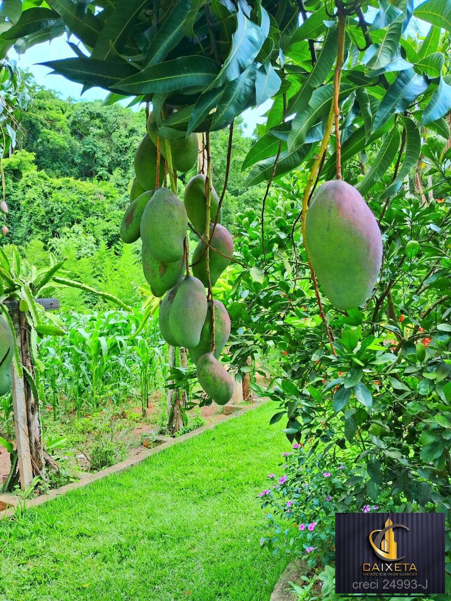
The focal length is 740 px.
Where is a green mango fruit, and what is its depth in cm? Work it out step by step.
Position in the image: (342, 243)
Edge pixels: (333, 181), (353, 308)
Size in pixels = √((353 - 333)² + (308 - 181)²) = 129 px
Real size ≈ 16.1 cm
Depth = focal length · real size / size in pixels = 740 · 16.1 / 129 = 92.4 cm
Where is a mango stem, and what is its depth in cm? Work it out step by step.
Position in the image: (207, 233)
Edge pixels: (207, 132), (212, 351)
Size in pixels = √((212 - 207)² + (351 - 132)²) = 219 px
Real size ≈ 30.4 cm
Depth = focal length · real size / size in pixels = 740 · 30.4 / 219 = 102.7 cm
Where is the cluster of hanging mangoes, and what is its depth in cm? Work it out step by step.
Position in the image: (173, 257)
Edge pixels: (149, 115), (219, 404)
Size in pixels = √((219 - 149)² + (404 - 115)²) = 297 px
Real size ≈ 43.2 cm
Depth = focal length · real size / size in pixels = 740 · 43.2 / 297 = 107.6 cm
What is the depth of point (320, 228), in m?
0.92
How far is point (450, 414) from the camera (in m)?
1.45
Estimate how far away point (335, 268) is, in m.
0.92
